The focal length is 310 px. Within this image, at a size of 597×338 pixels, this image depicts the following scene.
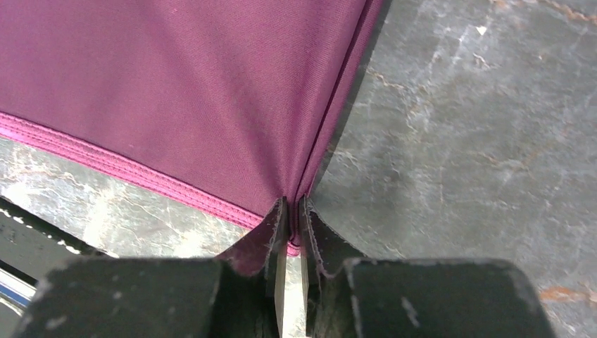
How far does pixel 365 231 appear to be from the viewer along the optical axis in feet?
0.495

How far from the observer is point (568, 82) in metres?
0.119

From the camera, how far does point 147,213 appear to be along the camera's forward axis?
0.573 feet

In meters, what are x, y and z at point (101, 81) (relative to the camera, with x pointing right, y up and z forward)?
(-0.103, 0.047, 0.158)

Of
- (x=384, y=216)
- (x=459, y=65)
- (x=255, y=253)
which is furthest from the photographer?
(x=384, y=216)

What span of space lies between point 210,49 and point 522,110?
138mm

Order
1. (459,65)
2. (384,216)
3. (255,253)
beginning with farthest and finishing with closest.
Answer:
1. (384,216)
2. (459,65)
3. (255,253)

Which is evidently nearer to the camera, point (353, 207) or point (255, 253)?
point (255, 253)

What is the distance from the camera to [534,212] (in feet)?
0.437

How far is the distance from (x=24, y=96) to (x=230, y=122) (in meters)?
0.125

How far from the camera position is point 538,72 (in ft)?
0.393

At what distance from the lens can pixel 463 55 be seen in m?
0.123

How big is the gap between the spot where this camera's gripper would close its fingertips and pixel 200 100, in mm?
69

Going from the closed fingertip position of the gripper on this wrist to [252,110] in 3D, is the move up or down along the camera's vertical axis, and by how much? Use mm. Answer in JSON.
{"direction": "up", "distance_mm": 45}

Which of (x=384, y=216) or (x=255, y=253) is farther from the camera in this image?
(x=384, y=216)

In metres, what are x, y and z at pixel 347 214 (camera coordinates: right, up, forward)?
(0.025, -0.022, 0.151)

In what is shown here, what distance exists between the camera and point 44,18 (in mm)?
156

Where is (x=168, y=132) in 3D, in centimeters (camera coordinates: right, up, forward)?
(-6.7, 2.0, 15.8)

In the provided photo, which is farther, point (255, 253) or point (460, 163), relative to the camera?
point (460, 163)

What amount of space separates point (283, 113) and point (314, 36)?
0.036 meters

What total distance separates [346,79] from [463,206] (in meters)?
0.079

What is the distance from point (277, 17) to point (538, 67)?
108 mm

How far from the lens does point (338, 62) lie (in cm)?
13.1

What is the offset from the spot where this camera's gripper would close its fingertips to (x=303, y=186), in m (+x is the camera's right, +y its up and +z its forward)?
(0.005, 0.009, -0.003)

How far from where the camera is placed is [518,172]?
130 mm

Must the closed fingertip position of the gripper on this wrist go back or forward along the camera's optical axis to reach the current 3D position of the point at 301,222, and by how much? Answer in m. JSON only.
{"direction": "back", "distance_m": 0.018}
